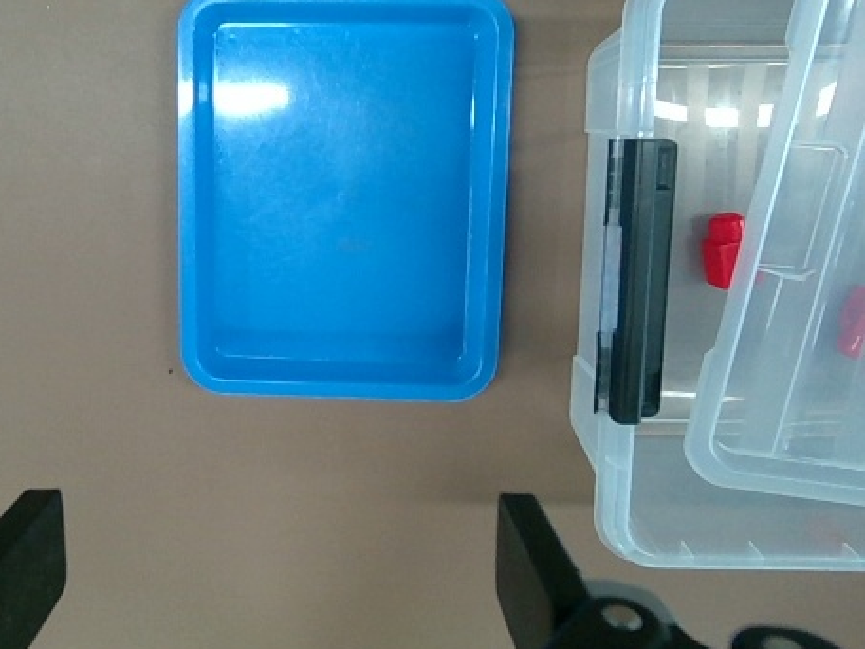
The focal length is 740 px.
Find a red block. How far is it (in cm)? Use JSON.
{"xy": [717, 247], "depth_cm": 58.3}
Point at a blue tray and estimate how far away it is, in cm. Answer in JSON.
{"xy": [198, 177], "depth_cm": 61.2}
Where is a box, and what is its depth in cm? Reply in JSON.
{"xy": [626, 517], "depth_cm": 48.5}
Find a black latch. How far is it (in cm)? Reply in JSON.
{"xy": [638, 279], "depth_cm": 45.0}
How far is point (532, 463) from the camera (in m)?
0.652
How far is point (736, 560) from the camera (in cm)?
48.2
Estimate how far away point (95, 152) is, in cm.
63.0
